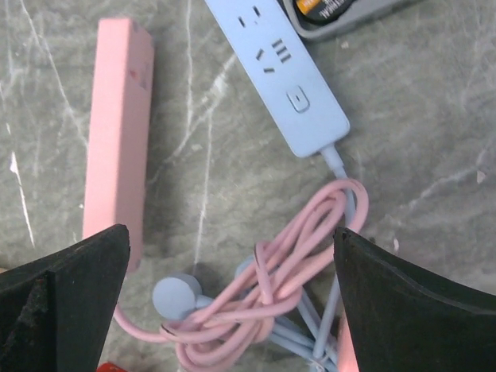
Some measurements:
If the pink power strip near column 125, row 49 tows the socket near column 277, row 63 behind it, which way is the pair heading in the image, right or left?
left
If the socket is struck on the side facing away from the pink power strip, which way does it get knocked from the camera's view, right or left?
left
